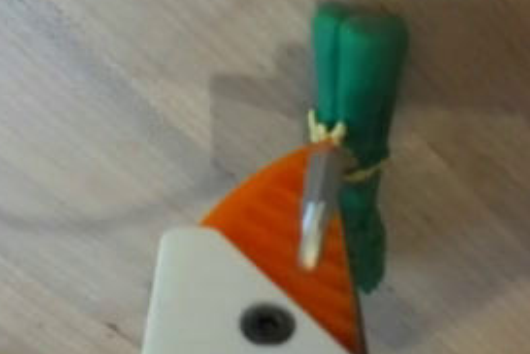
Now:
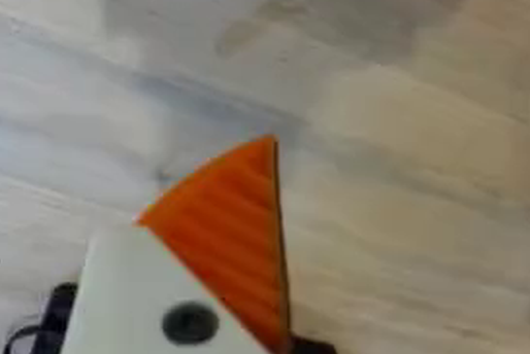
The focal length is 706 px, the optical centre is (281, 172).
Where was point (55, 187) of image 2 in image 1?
out of view
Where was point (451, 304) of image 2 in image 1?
out of view
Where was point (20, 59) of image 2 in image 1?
[1, 36]
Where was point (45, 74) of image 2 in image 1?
[34, 76]
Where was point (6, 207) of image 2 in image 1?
out of view
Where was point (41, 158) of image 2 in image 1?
out of view
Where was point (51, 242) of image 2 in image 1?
out of view
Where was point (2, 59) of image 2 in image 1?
out of view
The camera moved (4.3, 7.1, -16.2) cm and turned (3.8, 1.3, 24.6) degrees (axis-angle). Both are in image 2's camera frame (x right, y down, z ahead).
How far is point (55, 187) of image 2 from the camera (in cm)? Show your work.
Match in image 1: out of view, so can't triangulate
Depth: about 39.8 cm
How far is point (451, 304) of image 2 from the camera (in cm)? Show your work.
Match in image 1: out of view, so can't triangulate
Depth: about 47.4 cm
